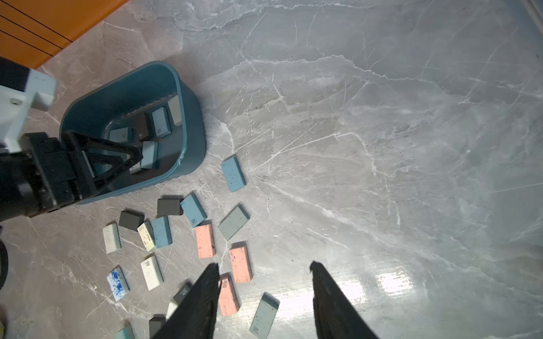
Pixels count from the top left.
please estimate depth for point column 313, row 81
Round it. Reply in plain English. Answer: The camera is separated from point column 313, row 81 by 0.28 m.
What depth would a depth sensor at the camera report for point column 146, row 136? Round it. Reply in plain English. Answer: The picture puts point column 146, row 136 at a depth of 0.33 m.
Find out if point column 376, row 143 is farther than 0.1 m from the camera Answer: yes
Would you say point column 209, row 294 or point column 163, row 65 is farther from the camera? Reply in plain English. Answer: Seen from the camera, of point column 209, row 294 and point column 163, row 65 the further one is point column 163, row 65.
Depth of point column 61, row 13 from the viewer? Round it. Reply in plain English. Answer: Seen from the camera, point column 61, row 13 lies at a depth of 0.42 m.
